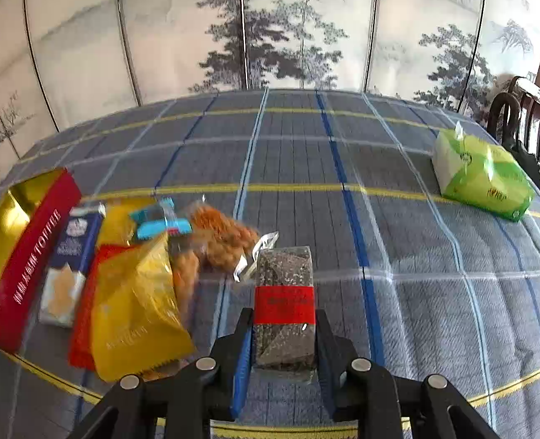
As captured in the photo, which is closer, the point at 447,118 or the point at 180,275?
the point at 180,275

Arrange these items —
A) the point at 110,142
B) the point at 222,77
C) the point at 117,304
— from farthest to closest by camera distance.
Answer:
1. the point at 222,77
2. the point at 110,142
3. the point at 117,304

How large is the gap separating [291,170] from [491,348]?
261 millimetres

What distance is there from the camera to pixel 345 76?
34.83 inches

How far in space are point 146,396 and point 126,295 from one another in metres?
0.084

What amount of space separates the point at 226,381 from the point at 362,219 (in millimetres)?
188

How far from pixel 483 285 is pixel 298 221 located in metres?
0.182

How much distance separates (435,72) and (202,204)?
1144 mm

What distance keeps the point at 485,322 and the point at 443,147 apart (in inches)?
8.16

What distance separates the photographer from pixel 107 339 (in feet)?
0.380

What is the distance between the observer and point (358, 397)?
58mm

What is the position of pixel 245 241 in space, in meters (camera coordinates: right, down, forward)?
(-0.018, 0.016, 0.189)

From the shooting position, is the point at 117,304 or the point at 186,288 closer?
the point at 117,304

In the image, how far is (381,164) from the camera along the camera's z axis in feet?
0.940

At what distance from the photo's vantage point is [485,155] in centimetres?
20.8

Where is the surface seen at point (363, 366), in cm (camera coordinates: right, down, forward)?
(3.0, 4.6, 6.7)

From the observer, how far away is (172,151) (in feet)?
1.068

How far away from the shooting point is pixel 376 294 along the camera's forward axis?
0.166m

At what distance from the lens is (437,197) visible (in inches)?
9.64

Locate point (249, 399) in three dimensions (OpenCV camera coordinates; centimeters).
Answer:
(-1.4, 10.5, 12.3)

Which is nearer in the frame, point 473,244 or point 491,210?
point 473,244

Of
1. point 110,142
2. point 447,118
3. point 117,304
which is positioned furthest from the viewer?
point 447,118

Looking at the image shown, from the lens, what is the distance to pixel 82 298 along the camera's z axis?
0.156 metres
